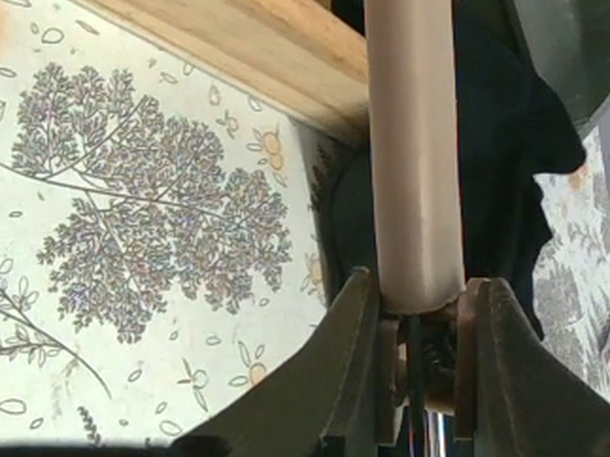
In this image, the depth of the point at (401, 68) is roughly 125 millimeters.
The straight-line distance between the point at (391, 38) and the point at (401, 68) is 5 millimeters.
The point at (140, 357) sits 278 millimeters from the camera.
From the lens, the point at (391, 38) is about 125 millimeters away.
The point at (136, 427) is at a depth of 273 millimeters.
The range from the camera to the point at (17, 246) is 247 millimeters.
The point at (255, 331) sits 326 millimeters from the camera.
